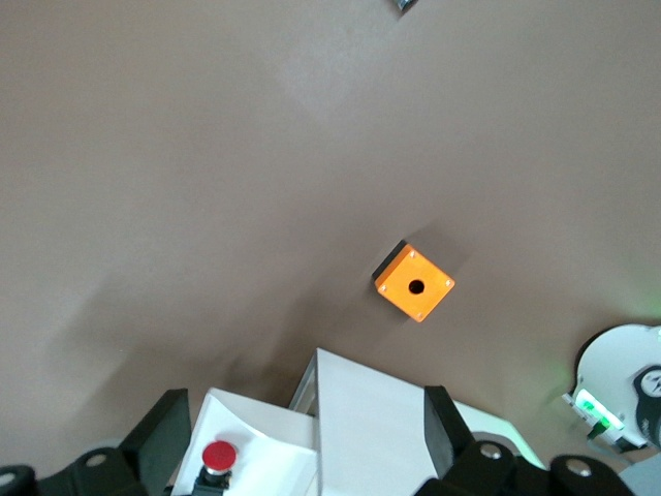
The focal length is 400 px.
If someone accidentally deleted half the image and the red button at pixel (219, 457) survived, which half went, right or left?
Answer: right
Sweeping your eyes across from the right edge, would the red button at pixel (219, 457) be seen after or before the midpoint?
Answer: after
